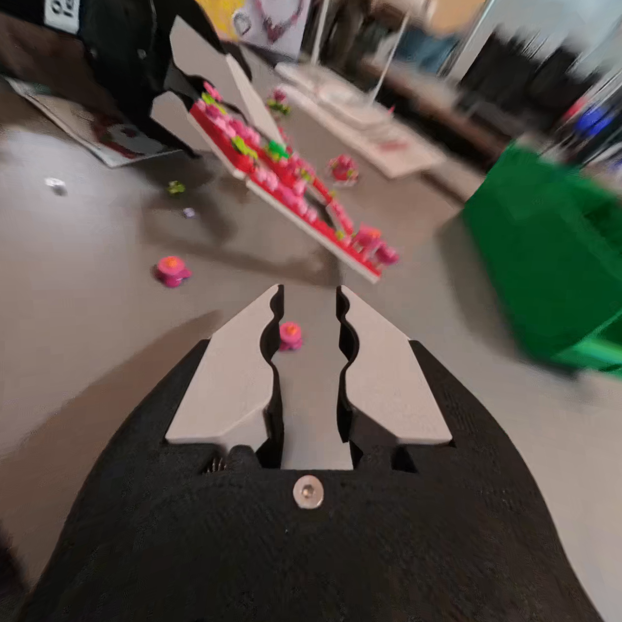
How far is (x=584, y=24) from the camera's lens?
4.222 meters

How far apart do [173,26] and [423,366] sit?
0.849 ft

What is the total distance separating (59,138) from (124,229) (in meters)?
0.125

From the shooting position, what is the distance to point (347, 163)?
333 mm

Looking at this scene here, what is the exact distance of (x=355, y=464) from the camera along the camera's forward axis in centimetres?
16.4

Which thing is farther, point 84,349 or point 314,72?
point 314,72

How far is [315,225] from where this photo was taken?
16.8cm

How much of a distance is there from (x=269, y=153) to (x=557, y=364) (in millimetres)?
356

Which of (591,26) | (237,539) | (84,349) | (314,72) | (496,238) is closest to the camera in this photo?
(237,539)

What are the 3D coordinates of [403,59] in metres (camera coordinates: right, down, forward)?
(0.695, -1.887, 1.960)

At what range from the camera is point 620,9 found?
13.163 feet

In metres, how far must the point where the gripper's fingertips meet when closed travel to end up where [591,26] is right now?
7.602

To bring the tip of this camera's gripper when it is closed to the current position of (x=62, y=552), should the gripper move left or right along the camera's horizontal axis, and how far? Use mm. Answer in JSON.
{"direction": "left", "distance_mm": 43}

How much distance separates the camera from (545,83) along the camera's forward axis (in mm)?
2314

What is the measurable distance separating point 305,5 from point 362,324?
77.6cm

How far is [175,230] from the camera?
22.2cm

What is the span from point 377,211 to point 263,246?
0.180 m

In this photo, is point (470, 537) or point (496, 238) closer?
point (470, 537)

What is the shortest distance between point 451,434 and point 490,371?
0.229 m

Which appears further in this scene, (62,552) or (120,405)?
(120,405)

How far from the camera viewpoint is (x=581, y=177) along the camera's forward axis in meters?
0.379

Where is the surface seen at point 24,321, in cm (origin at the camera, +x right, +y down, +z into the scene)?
(-16.6, 0.6, 15.1)

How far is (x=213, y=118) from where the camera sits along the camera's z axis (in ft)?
0.450

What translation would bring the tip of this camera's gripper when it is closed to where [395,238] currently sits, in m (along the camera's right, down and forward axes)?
(0.105, -0.076, 0.169)

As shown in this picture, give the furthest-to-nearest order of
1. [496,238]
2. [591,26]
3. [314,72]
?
[591,26]
[314,72]
[496,238]

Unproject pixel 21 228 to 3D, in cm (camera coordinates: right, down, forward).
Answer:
(-20.0, -5.7, 18.0)

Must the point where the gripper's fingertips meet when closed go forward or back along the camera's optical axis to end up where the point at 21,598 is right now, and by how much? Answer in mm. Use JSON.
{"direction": "back", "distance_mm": 51}
